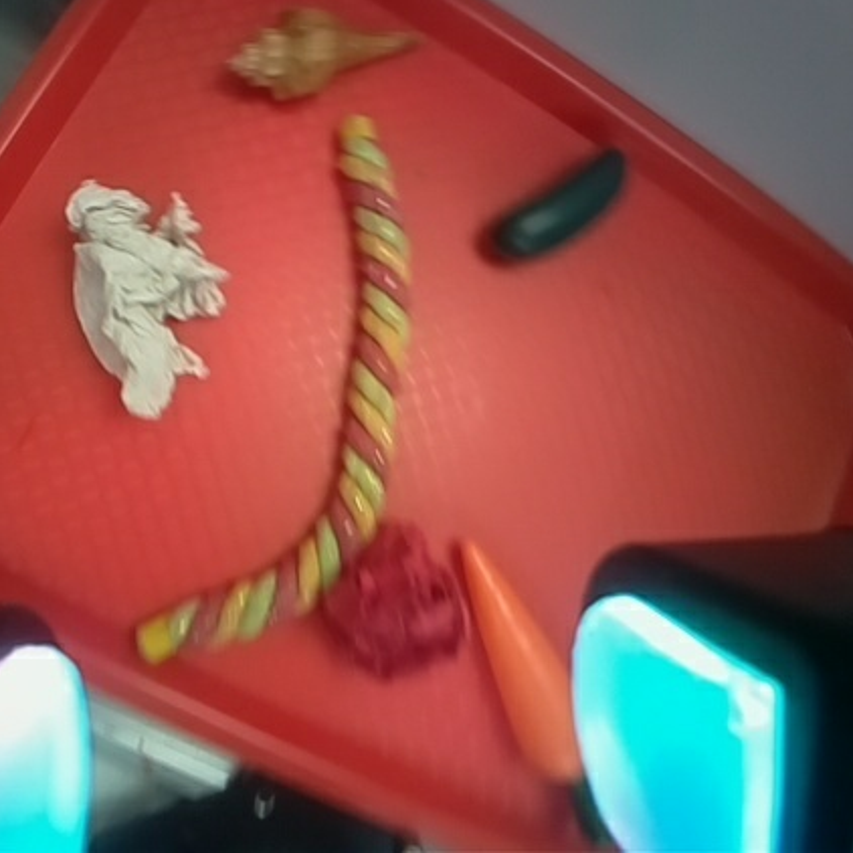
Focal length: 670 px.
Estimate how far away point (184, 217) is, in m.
0.223
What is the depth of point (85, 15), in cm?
22.7
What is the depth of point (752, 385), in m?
0.285
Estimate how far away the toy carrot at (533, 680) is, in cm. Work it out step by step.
Real span ~ 8.1 cm
Edge pixels: (498, 573), (567, 780)
Apparent span = sqrt((567 - 498)**2 + (780 - 573)**2) = 218 px
Distance from the camera = focal length * real span / apparent span = 670 * 8.1 / 218 = 24.9 cm
